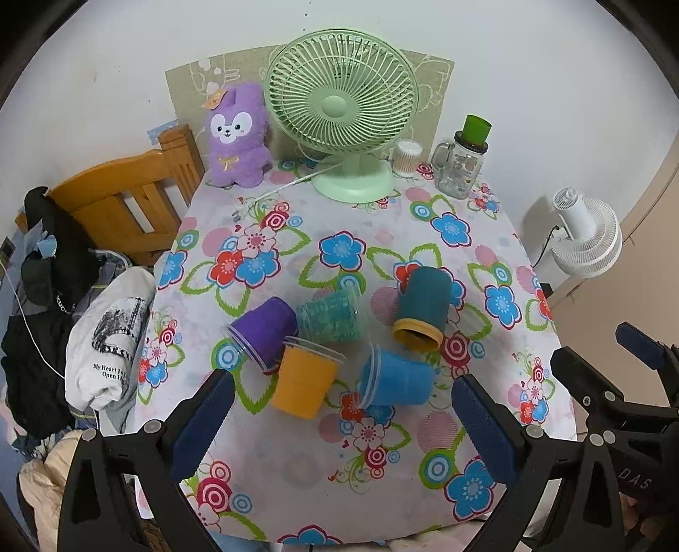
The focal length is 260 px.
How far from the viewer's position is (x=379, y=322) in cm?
36.1

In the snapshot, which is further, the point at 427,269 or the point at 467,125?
the point at 467,125

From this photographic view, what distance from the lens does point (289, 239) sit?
439 mm

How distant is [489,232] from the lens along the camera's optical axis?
0.479 m

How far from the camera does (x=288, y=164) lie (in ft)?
1.866

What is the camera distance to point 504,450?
58mm

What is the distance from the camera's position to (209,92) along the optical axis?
0.407 m

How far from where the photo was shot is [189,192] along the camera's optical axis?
56.5 cm

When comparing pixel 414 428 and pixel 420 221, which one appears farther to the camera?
pixel 420 221

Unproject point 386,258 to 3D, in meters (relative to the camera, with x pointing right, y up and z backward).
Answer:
(0.078, 0.029, -0.425)

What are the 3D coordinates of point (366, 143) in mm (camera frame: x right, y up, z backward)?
(40, 201, -359)

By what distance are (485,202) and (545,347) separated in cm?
35.5

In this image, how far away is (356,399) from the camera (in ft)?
0.988

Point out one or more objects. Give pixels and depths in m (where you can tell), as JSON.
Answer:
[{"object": "green desk fan", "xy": [343, 114], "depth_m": 0.306}, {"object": "wooden chair", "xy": [122, 204]}, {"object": "cotton-swab jar", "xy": [407, 157], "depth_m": 0.514}, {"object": "glittery green cup", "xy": [333, 315], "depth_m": 0.299}, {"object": "orange cup", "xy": [303, 377], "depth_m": 0.259}, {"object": "purple cup", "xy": [265, 328], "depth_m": 0.290}]

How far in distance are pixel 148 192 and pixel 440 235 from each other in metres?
0.726

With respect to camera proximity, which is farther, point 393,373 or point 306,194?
point 306,194

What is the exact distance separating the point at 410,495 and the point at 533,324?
347 millimetres

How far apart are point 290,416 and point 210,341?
15.7cm
